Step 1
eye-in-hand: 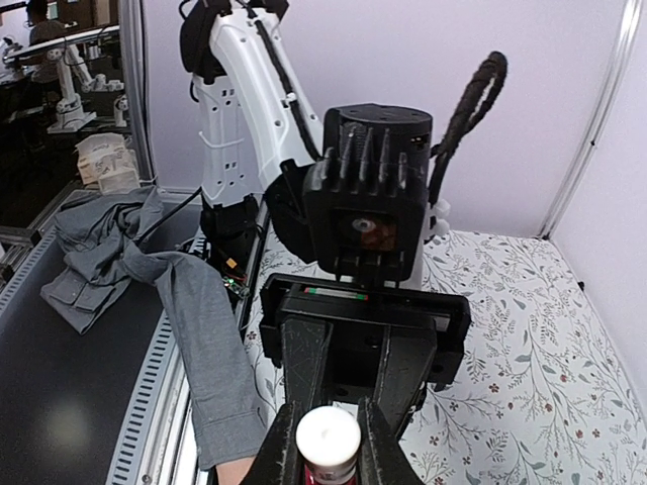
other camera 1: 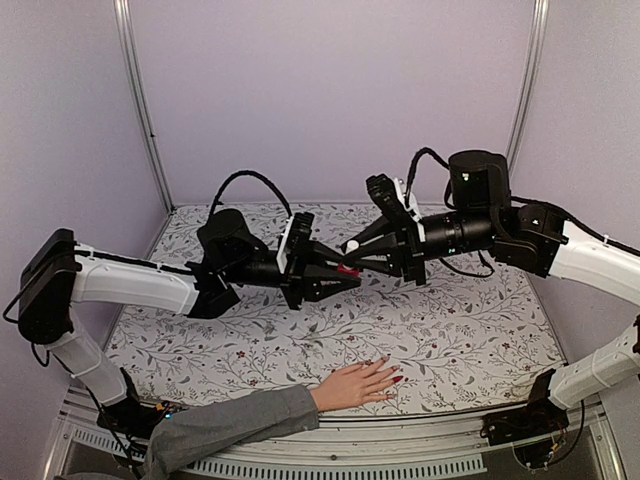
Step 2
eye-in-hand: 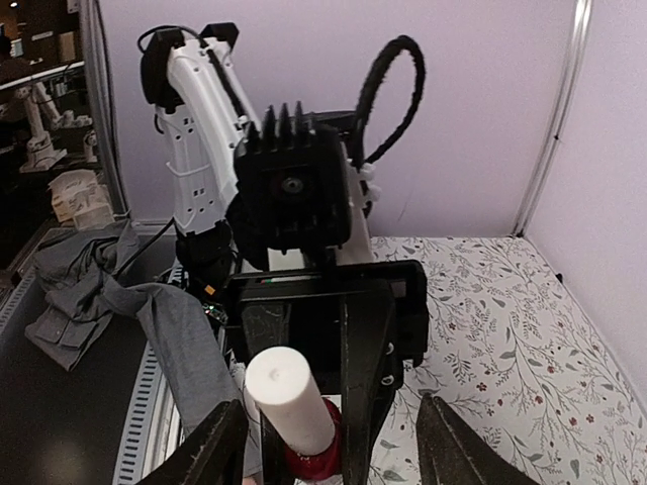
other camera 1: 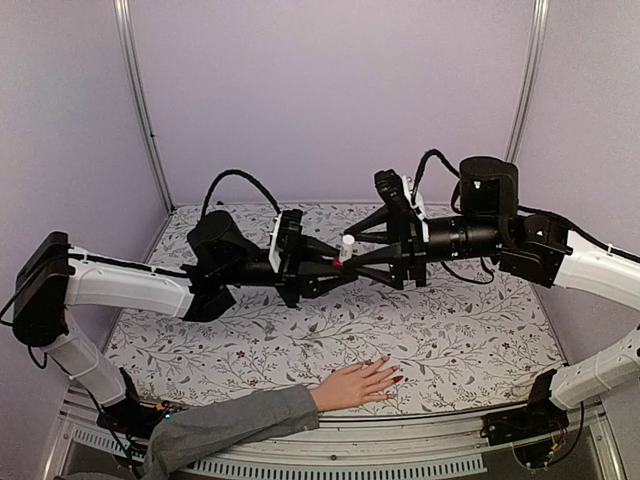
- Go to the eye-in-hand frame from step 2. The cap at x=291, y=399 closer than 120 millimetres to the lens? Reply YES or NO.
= YES.
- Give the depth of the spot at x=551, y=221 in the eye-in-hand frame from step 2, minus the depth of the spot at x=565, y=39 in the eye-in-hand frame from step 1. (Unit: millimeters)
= 225
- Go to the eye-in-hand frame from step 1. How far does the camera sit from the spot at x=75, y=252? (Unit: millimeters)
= 509
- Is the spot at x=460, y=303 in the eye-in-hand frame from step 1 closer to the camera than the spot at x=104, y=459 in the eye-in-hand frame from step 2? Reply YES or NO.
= YES.
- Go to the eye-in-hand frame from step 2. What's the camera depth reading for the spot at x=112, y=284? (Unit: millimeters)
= 458
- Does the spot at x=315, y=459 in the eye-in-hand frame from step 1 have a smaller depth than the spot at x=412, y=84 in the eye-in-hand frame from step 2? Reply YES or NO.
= YES.
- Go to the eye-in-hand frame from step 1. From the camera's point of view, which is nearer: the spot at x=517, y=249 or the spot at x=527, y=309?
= spot at x=527, y=309
